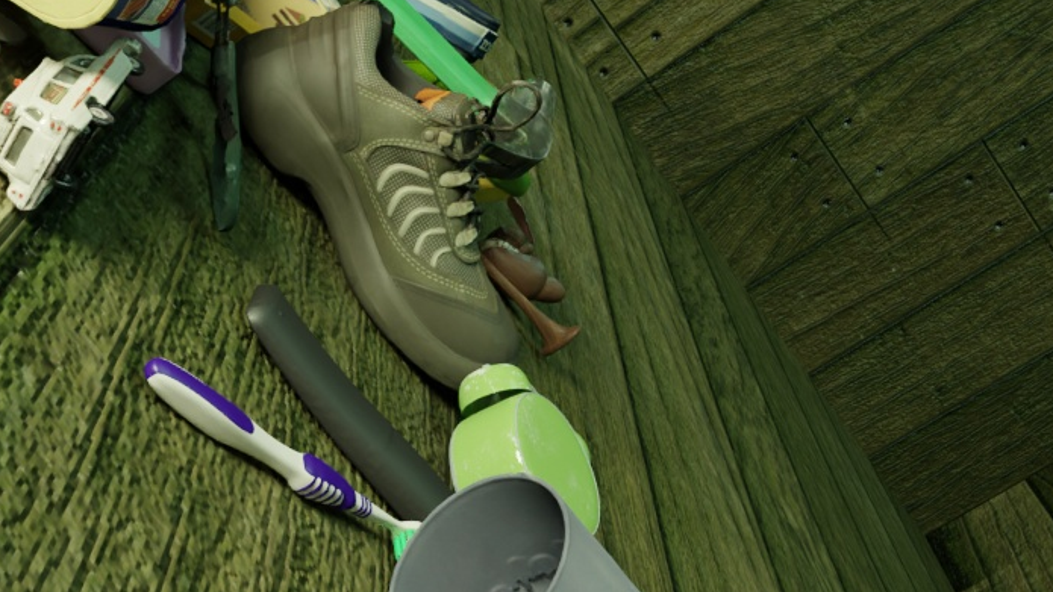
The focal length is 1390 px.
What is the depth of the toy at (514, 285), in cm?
101.8
